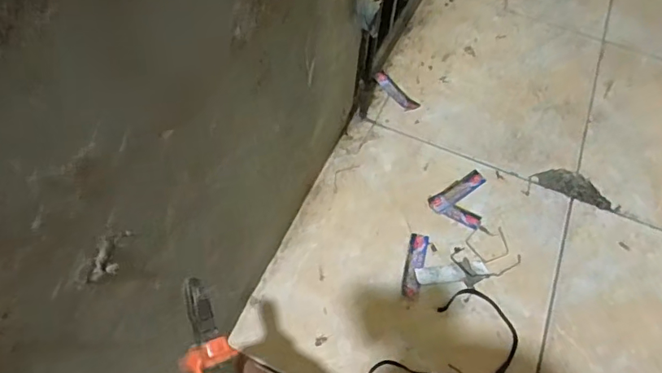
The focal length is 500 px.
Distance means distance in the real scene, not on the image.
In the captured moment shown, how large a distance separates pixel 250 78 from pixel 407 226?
37.2 cm

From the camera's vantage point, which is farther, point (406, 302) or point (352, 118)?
point (352, 118)

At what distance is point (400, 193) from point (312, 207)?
0.421ft

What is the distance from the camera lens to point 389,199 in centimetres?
70.8

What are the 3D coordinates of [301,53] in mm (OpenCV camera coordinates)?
(-27, -123, 458)

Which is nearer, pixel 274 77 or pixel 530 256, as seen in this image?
pixel 274 77

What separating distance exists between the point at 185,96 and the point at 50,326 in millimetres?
147

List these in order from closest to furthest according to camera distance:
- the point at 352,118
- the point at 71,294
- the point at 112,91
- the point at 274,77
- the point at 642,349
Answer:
the point at 112,91, the point at 71,294, the point at 274,77, the point at 642,349, the point at 352,118

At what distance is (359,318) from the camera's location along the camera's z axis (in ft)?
1.993

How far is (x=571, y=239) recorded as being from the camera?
0.678m

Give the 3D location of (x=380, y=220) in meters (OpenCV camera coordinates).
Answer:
(0.068, 0.046, 0.687)

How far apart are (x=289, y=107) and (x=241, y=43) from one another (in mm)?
151

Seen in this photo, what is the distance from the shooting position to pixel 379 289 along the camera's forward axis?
0.629m

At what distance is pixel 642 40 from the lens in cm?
96.2

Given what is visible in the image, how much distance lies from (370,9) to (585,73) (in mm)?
551

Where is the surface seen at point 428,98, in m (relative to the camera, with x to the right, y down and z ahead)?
(0.161, -0.145, 0.820)

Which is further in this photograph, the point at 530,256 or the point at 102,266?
the point at 530,256

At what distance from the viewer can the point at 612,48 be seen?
931 mm

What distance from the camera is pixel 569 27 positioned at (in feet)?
3.170

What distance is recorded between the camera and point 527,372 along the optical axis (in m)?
0.578

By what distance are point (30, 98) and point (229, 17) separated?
0.458 feet

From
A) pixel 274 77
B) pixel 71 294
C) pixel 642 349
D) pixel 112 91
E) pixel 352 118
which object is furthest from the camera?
pixel 352 118

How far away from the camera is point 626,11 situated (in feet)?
3.301
